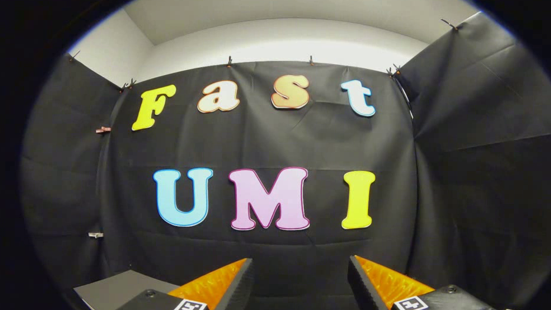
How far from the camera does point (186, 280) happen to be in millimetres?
706

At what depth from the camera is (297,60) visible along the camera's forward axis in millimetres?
1053

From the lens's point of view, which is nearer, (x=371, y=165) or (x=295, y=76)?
(x=371, y=165)

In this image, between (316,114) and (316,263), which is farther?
(316,114)

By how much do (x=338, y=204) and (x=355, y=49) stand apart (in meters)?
1.180

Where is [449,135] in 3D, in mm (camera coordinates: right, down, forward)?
(727, -137, 573)

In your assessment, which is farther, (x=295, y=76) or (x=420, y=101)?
(x=295, y=76)

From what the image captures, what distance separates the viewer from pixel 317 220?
30.17 inches

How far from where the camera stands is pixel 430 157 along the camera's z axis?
69.7 centimetres

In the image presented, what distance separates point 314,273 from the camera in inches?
27.12

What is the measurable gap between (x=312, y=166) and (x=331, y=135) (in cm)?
19.8

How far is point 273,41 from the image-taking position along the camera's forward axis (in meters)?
1.132

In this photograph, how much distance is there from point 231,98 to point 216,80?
0.203 m

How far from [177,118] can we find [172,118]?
3.8 centimetres

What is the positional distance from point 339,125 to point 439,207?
657mm

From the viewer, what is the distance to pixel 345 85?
963 mm

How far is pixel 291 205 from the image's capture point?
79.4 cm

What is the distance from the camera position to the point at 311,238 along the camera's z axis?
0.745m

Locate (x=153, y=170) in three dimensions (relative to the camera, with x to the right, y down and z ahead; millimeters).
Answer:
(-648, 64, 875)

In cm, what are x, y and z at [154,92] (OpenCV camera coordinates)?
(-80.3, -50.1, 102.4)

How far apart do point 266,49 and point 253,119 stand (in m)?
0.640
